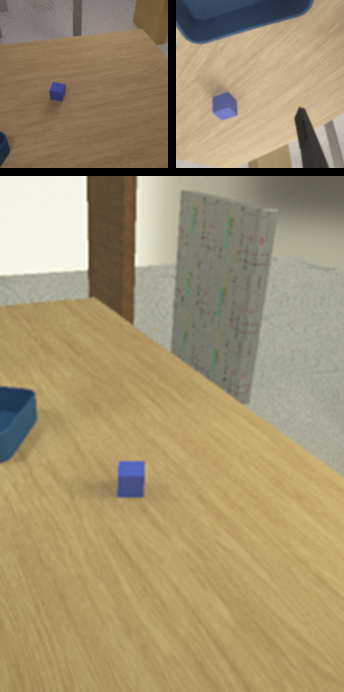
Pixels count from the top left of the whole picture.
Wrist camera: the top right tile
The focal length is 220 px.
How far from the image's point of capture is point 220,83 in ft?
1.751

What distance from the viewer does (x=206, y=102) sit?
0.594m

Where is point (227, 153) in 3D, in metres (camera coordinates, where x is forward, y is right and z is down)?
(0.923, -0.134, 0.301)

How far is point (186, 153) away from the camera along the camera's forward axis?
89.1 centimetres

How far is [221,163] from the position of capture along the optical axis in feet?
3.386

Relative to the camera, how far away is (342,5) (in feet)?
1.299

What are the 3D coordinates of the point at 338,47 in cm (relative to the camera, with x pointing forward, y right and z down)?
(48.4, 17.9, -8.1)

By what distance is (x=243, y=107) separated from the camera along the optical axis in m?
0.632

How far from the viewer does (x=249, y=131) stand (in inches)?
30.13

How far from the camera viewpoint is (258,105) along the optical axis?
2.085 ft

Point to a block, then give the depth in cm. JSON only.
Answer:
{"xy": [225, 106], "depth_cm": 54.3}
